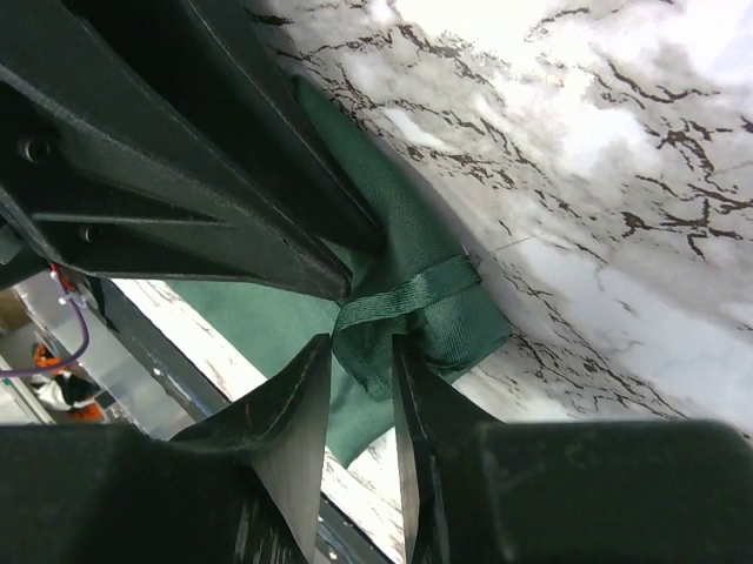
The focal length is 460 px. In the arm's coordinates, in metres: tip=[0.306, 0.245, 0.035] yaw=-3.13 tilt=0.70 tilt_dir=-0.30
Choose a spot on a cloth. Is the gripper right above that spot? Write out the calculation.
Cloth: pixel (419, 288)
Where the gripper would land: (362, 344)
Error right in the picture: about 0.019 m
Error up in the picture: about 0.032 m
Picture right, in the arm's axes = (cos(yaw), sin(yaw)) = (cos(-3.13), sin(-3.13)) = (-1.000, -0.012)
Picture up, in the arm's axes = (-sin(yaw), cos(yaw)) = (0.012, -1.000)
Move = error right * picture right + error up * picture up = 0.019 * (-1.000, -0.012) + 0.032 * (0.012, -1.000) = (-0.019, -0.032) m
Goal = tip + move = (0.306, 0.245) + (-0.019, -0.032) = (0.287, 0.213) m
Length of the move = sqrt((-0.019)^2 + (-0.032)^2) = 0.037 m
Lined up (within 0.02 m)? 0.037 >= 0.02, so no
